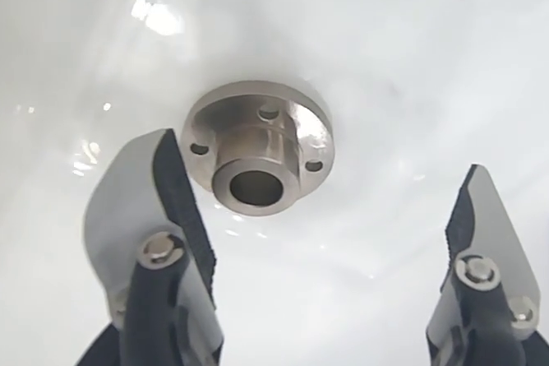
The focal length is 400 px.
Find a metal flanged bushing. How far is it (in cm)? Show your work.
Position in the image: (255, 143)
Endpoints: (211, 190), (305, 96)
Size in the image = √((305 − 211)² + (190 − 96)²) = 133 px
Physical size ≈ 4.5 cm
Distance from the camera = focal length × physical size / size in the image = 400 × 4.5 / 133 = 13.5 cm
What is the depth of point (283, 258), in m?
0.212
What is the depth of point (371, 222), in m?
0.195
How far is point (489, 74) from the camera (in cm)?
13.9
